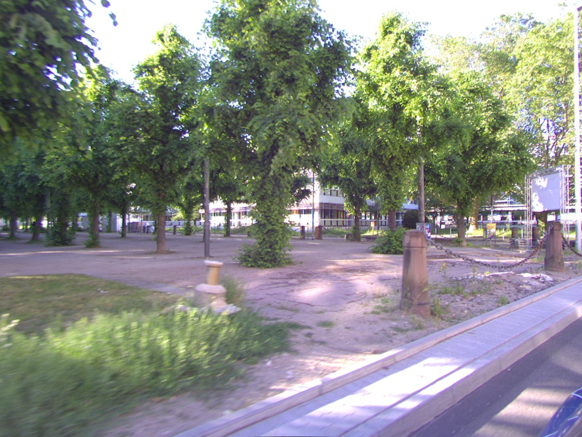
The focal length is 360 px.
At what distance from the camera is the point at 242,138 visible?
11530 millimetres

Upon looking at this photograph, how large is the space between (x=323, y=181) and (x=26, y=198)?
23312 mm

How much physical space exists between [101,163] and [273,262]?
42.7 ft

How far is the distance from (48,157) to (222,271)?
1545 centimetres

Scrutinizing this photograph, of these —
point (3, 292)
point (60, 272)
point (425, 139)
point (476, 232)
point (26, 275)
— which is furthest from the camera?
point (476, 232)

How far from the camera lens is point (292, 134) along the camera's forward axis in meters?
8.23

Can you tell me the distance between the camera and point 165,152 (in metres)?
14.0

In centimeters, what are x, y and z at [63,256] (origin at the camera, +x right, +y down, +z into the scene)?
(-882, 143, 1403)

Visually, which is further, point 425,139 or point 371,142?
point 425,139

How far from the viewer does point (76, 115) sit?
8.01m

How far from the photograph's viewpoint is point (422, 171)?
17211mm

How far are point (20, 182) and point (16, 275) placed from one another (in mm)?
22570

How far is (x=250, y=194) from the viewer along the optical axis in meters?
11.3

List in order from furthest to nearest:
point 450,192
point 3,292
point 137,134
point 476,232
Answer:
point 476,232 > point 450,192 > point 137,134 > point 3,292

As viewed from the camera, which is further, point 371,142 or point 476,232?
point 476,232

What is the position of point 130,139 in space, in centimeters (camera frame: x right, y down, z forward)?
(-605, -286, 1359)

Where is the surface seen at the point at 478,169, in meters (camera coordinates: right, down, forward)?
(9.89, -2.50, 18.91)

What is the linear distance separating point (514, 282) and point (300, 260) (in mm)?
6181

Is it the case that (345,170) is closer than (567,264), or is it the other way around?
(567,264)

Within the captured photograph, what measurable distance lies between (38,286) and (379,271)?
24.0 feet

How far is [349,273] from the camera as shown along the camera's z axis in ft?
28.4

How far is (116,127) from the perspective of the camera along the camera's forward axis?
1461 centimetres

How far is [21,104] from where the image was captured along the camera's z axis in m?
6.68
